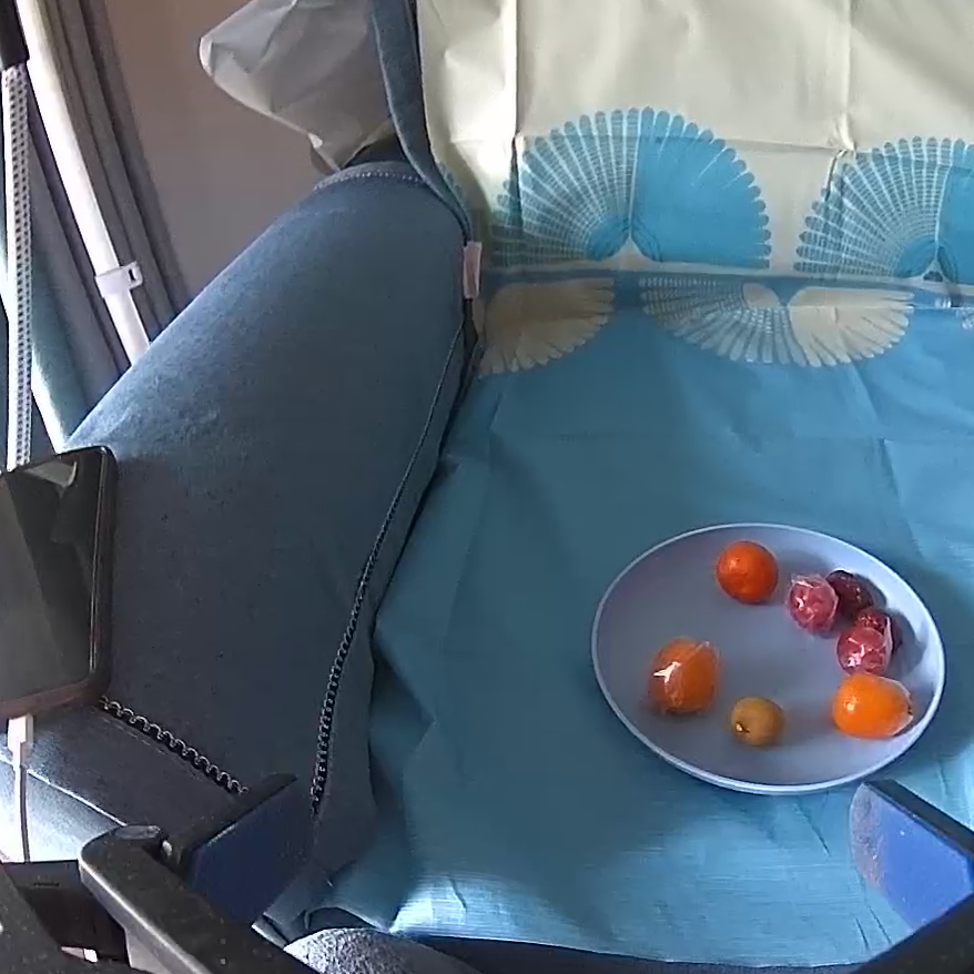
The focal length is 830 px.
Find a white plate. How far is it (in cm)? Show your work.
Location: (663, 597)
Edge pixels: (592, 658), (943, 658)
Size in pixels = 943 - 592 = 351 px
Actual size ≈ 19.6 cm
Distance = focal length × actual size / size in pixels = 830 × 19.6 / 351 = 46.3 cm
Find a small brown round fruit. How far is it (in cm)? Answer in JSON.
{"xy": [756, 717], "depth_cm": 41.3}
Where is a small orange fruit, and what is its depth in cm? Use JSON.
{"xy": [873, 707], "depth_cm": 40.5}
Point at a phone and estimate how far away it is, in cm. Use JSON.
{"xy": [29, 647], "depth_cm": 27.4}
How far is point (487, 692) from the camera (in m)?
0.454
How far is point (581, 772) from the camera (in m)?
0.413
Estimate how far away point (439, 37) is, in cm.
64.2
